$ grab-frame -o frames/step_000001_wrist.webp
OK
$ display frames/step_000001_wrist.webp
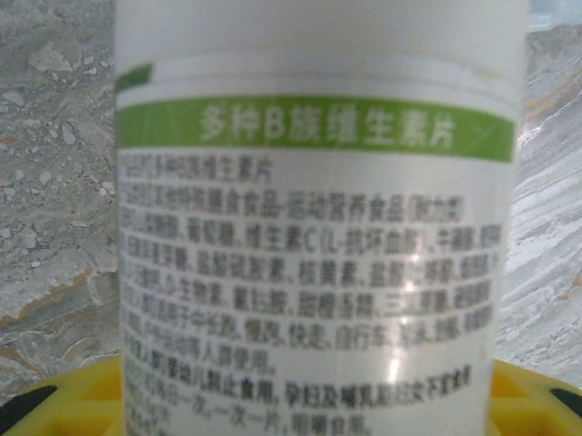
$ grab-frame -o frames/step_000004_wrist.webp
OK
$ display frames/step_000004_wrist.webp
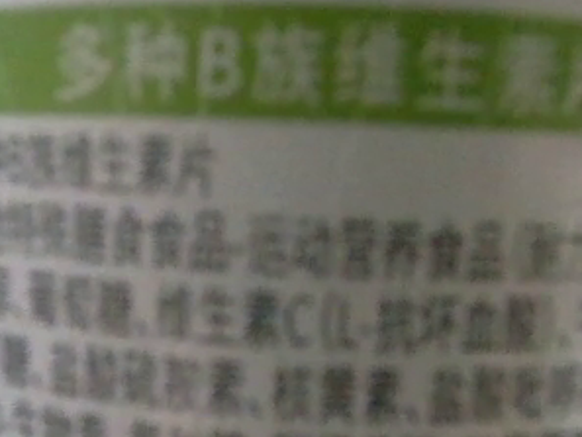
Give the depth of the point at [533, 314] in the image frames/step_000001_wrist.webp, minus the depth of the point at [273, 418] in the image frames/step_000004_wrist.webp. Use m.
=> 0.104 m
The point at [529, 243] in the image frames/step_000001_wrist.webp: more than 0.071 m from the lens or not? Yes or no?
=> Yes
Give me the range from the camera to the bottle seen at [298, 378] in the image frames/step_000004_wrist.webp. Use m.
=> 0.042 m
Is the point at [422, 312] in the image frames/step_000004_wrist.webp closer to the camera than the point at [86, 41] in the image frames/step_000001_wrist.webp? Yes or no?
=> Yes
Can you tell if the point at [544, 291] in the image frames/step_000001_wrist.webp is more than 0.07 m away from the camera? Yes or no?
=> Yes
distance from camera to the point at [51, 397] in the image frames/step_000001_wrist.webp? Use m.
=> 0.060 m
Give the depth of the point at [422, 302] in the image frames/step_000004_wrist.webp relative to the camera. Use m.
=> 0.043 m
